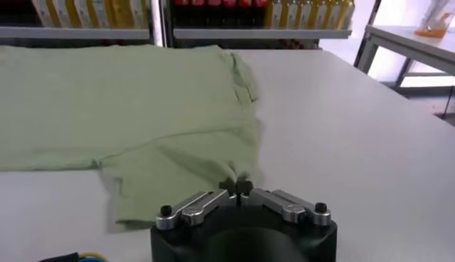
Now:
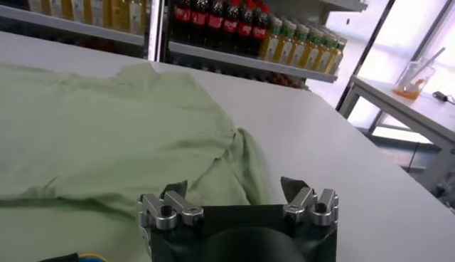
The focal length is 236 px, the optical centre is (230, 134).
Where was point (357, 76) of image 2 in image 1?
[372, 25]
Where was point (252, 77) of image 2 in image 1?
[261, 47]
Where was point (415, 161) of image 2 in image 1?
[452, 106]
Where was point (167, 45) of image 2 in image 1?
[172, 34]
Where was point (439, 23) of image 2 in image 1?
out of view
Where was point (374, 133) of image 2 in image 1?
[402, 85]
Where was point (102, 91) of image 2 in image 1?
[120, 85]
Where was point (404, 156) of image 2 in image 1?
[438, 104]
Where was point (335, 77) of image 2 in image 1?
[350, 32]
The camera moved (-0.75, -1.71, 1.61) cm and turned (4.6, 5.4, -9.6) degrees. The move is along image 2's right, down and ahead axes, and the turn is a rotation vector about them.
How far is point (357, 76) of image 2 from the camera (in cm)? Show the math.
Same point in image 1: (372, 25)
Lens distortion: small
Without the rotation = (372, 25) rotated by (-4.6, -5.4, 9.6) degrees = (353, 73)
Shift in x = 353 − 357 = -4 px, too small to triangulate
Depth ≈ 109.7 cm
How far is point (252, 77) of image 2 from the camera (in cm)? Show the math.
Same point in image 1: (261, 47)
Lens distortion: small
Without the rotation = (261, 47) rotated by (-4.6, -5.4, 9.6) degrees = (250, 73)
Shift in y = 73 − 77 = -4 px, too small to triangulate
Depth ≈ 135.5 cm
